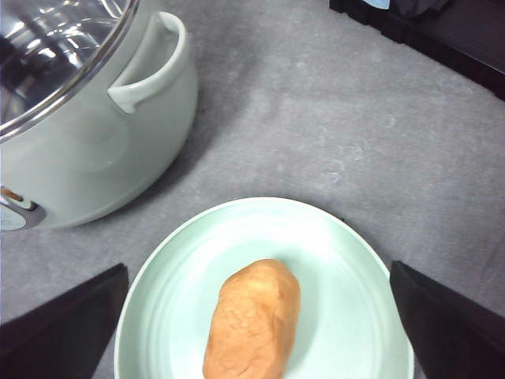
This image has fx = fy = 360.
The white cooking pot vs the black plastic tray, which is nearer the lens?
The white cooking pot sits closer.

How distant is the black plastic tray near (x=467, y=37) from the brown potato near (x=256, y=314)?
The distance is about 31.8 cm.

